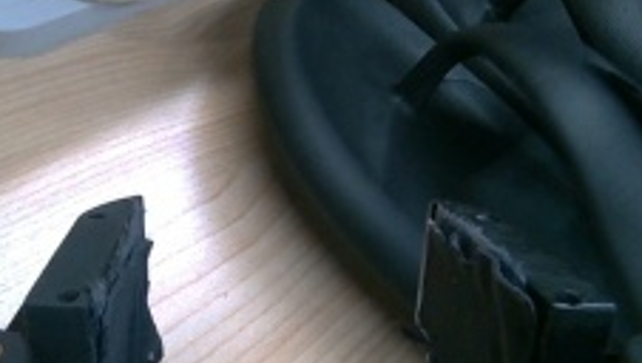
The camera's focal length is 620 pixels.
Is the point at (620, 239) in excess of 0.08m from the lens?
yes
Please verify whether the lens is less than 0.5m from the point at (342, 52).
yes
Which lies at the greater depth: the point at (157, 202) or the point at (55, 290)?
the point at (157, 202)
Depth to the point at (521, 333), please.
0.082m
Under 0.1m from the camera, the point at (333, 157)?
no
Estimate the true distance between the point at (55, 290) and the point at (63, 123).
0.117m
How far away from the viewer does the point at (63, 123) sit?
0.176m
